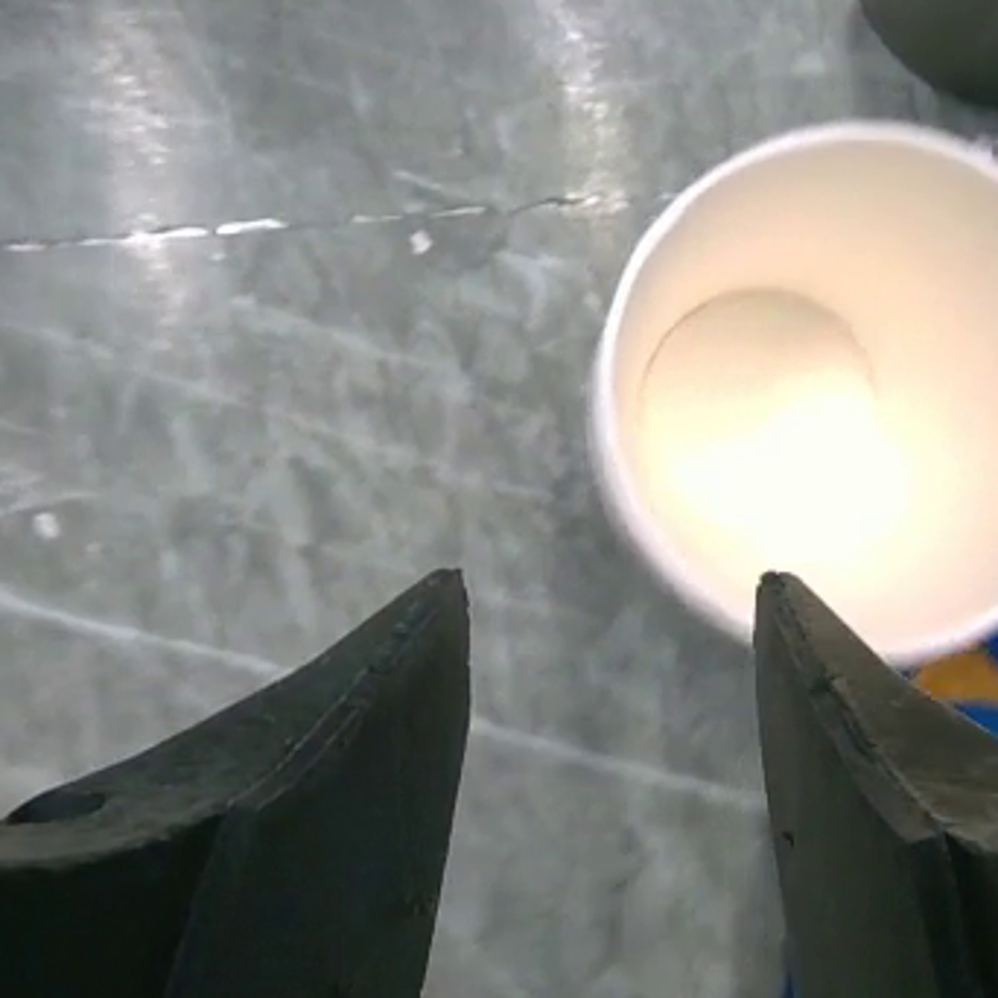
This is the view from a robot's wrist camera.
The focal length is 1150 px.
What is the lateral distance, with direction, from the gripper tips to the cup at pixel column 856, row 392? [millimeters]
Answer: 57 mm to the right.
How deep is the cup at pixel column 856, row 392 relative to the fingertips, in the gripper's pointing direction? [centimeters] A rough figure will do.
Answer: 12 cm.
